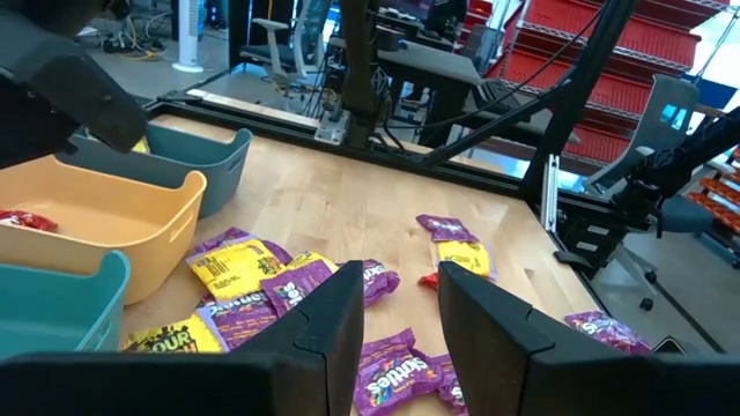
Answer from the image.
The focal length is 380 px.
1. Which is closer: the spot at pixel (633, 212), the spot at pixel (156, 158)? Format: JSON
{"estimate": "spot at pixel (156, 158)"}
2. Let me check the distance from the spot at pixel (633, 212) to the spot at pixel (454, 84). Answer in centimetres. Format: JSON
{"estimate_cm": 56.9}
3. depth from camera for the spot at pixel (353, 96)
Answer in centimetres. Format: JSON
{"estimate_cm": 66.3}
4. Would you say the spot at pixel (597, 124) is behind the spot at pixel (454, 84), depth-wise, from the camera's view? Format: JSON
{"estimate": true}
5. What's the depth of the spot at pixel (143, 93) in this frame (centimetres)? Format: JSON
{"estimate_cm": 293.6}
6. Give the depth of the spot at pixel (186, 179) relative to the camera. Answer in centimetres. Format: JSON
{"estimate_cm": 38.9}
